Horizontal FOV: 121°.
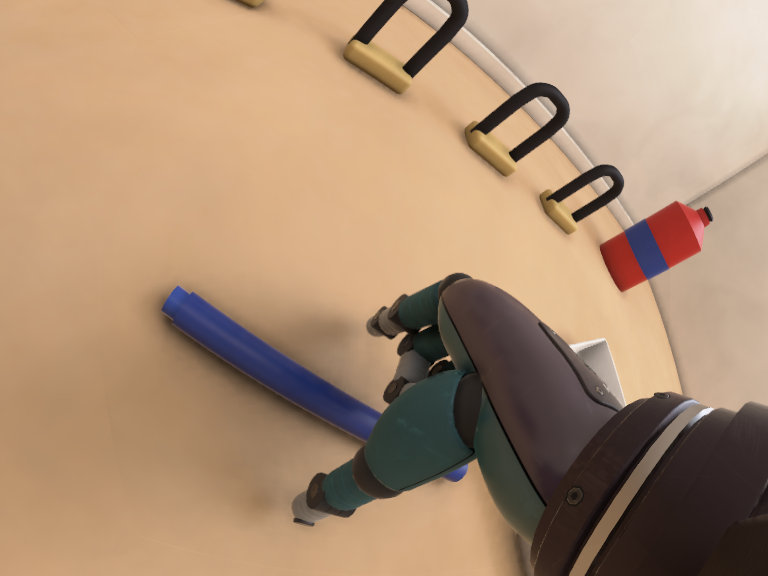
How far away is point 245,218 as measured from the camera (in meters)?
0.22

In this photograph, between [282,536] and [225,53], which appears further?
[225,53]

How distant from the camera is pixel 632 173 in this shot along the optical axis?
1286 millimetres

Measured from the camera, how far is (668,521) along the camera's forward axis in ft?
0.11

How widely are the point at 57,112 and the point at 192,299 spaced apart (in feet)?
0.56

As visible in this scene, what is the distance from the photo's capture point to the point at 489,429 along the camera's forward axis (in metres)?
0.08

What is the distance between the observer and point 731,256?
112.5 cm

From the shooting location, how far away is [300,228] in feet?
0.81

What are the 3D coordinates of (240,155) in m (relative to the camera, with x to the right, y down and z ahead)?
(-0.104, -0.096, 0.238)

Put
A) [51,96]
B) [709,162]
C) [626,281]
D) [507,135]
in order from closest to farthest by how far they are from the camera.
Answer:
[51,96] < [507,135] < [626,281] < [709,162]

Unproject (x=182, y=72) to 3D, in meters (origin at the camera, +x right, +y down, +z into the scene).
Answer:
(-0.166, -0.177, 0.232)

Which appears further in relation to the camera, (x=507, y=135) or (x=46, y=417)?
(x=507, y=135)

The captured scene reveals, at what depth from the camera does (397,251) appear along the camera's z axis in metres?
0.30

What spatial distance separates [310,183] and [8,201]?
0.21m

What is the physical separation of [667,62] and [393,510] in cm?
150.3

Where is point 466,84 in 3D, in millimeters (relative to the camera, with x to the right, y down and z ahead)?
(188, -464, 728)

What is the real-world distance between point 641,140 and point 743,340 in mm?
957

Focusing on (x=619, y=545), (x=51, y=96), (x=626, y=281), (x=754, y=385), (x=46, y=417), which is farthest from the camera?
(x=754, y=385)

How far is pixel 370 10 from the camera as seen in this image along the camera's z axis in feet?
1.96

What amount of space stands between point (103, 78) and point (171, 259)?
0.17m

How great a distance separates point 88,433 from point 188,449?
4.9 centimetres

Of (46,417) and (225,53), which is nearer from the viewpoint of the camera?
(46,417)

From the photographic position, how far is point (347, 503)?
0.12 metres
